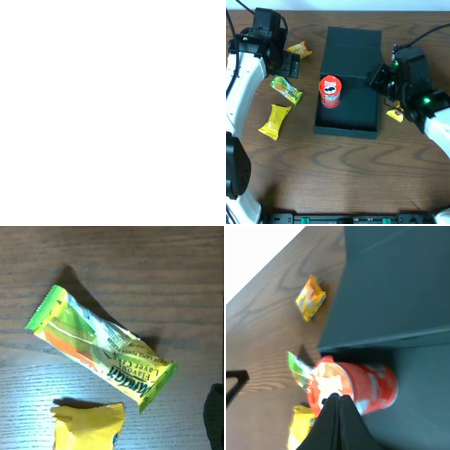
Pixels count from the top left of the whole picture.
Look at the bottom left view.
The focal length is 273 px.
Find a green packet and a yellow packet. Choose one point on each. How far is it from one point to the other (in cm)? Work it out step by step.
Green packet: pixel (100, 348), depth ≈ 22.2 cm
Yellow packet: pixel (89, 423), depth ≈ 22.8 cm
Difference across the image ≈ 6.5 cm
Depth difference = 22.8 − 22.2 = 0.6 cm
Total distance = √(difference across the image² + depth difference²) = √(6.5² + 0.6²) = 6.5 cm
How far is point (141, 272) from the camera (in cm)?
23.7
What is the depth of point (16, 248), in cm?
24.3
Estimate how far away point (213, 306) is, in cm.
23.5
